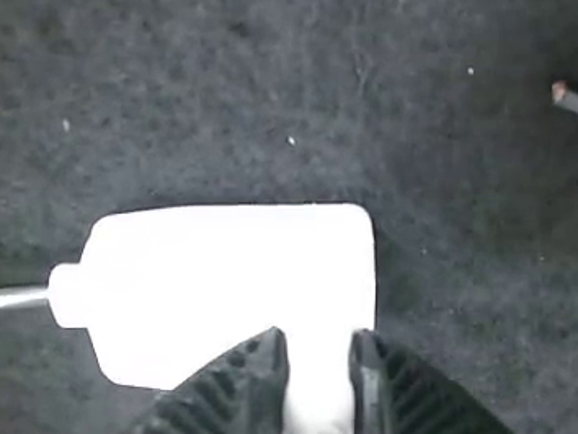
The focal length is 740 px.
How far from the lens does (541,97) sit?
0.357ft

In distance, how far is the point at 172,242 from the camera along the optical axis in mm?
131

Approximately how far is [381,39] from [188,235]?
0.048 meters

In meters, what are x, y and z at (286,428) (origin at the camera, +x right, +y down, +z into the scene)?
(0.000, 0.035, 0.122)

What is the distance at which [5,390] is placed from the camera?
169mm

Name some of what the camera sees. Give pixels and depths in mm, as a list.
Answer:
- rounded white socket (231, 287): 131 mm

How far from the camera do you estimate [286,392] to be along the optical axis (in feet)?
0.404

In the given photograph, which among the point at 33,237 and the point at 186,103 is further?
the point at 33,237

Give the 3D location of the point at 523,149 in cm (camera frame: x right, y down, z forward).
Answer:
(3.7, -1.1, 11.5)

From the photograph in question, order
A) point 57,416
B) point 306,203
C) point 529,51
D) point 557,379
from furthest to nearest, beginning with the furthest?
point 57,416
point 557,379
point 306,203
point 529,51

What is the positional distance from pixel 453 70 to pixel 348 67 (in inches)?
0.60

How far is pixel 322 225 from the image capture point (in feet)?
0.417

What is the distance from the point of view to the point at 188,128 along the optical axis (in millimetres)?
120

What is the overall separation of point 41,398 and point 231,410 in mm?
79

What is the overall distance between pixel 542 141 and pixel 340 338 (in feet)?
0.157

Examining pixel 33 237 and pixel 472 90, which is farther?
pixel 33 237

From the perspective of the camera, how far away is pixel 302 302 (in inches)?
5.10

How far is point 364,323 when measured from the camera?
0.131 m
